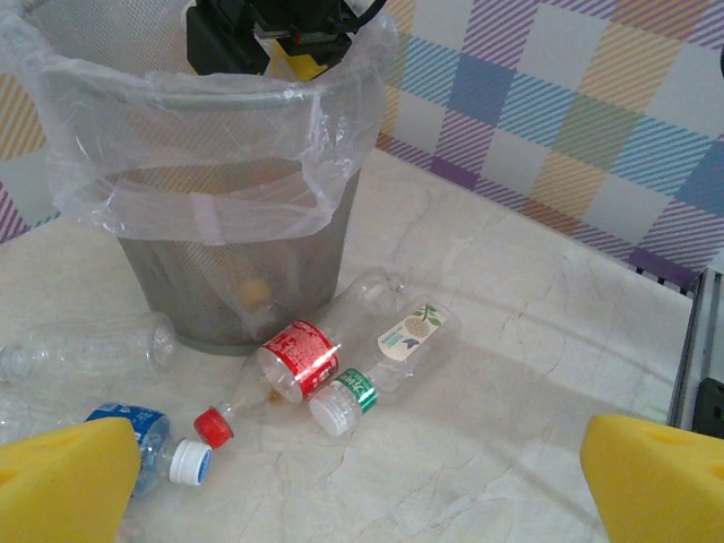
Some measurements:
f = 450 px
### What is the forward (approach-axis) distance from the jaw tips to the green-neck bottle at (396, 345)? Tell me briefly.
Approximately 10.5in.

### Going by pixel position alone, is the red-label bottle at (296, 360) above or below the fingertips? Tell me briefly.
The red-label bottle at (296, 360) appears above the fingertips in the photo.

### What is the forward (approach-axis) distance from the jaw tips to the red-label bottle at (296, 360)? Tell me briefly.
Approximately 9.6in.

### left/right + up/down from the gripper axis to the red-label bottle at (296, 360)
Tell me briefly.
It's 2.0in left and 6.4in down in the gripper's frame.

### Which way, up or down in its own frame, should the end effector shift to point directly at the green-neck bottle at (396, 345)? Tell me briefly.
Move down.

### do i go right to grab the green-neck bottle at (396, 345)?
yes

